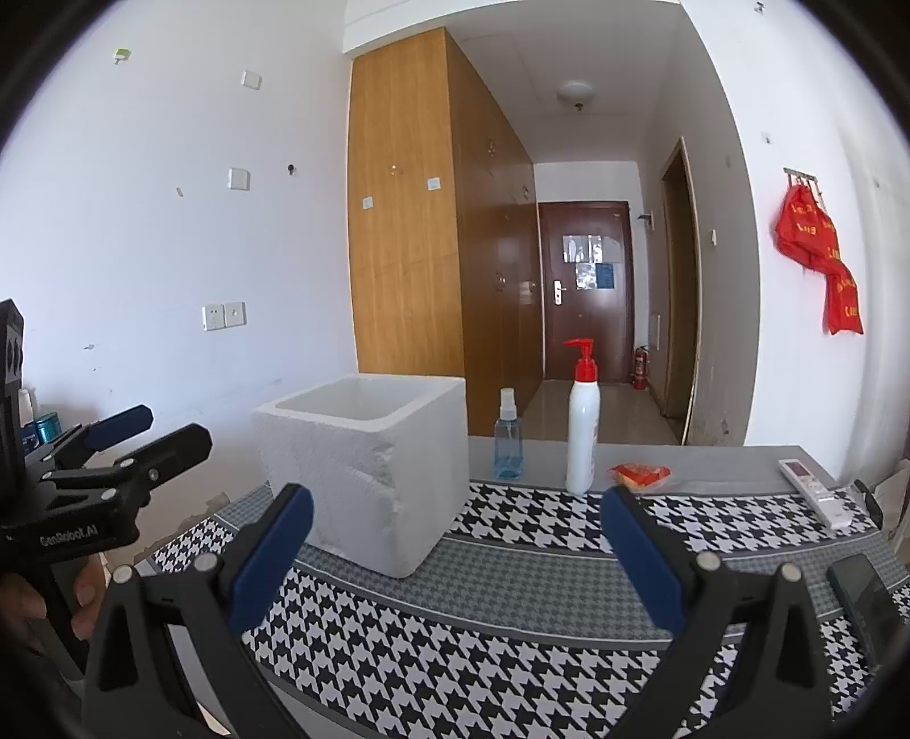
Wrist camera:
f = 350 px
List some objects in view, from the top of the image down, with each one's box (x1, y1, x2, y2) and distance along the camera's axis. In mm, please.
- wooden wardrobe: [348, 28, 543, 435]; 1426 mm
- brown door: [663, 146, 699, 443]; 2021 mm
- white wall socket: [228, 168, 250, 190]; 931 mm
- brown door: [540, 202, 633, 382]; 3363 mm
- white wall socket: [224, 301, 246, 327]; 1038 mm
- white wall socket: [203, 304, 226, 331]; 958 mm
- white pump bottle: [565, 338, 600, 496]; 391 mm
- red fire extinguisher: [632, 346, 648, 390]; 3278 mm
- white styrofoam box: [254, 374, 469, 578]; 258 mm
- clear blue spray bottle: [494, 387, 523, 479]; 470 mm
- orange snack packet: [612, 463, 671, 489]; 404 mm

